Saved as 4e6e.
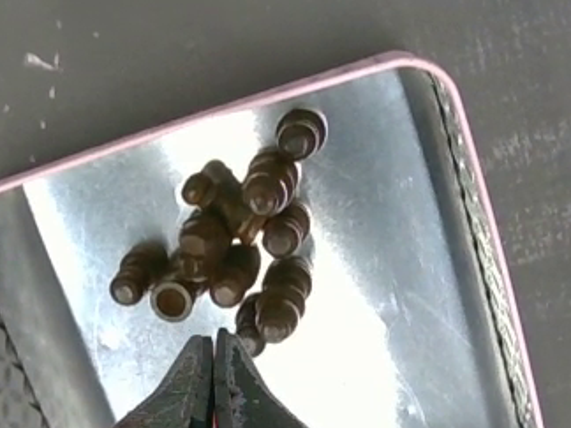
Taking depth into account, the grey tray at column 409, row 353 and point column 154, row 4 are 14.5 centimetres apart.
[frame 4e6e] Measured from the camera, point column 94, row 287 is 24.7 centimetres away.
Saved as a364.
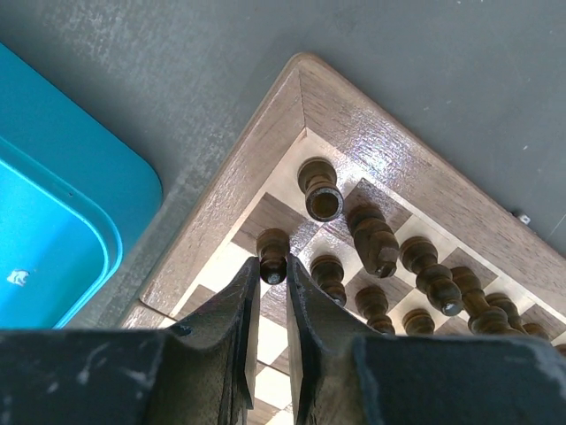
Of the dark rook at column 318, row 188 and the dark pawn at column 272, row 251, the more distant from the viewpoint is the dark pawn.
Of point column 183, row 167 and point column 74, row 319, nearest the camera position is point column 183, row 167.
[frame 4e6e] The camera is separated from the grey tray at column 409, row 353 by 24.1 centimetres.
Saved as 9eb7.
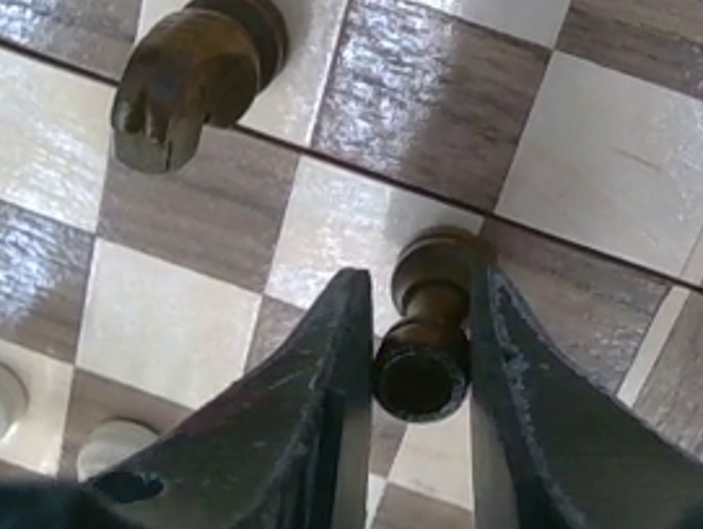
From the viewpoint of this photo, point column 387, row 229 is 16.4 centimetres away.
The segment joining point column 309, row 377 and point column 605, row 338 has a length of 7.7 centimetres.
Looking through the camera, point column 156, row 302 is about 18.4 centimetres away.
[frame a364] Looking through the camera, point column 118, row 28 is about 14.5 centimetres away.
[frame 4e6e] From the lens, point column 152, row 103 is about 23.1 centimetres away.
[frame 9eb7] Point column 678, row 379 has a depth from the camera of 16.5 centimetres.
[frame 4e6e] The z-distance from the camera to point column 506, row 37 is 21.8 centimetres.
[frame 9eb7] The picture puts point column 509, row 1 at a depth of 14.1 centimetres.
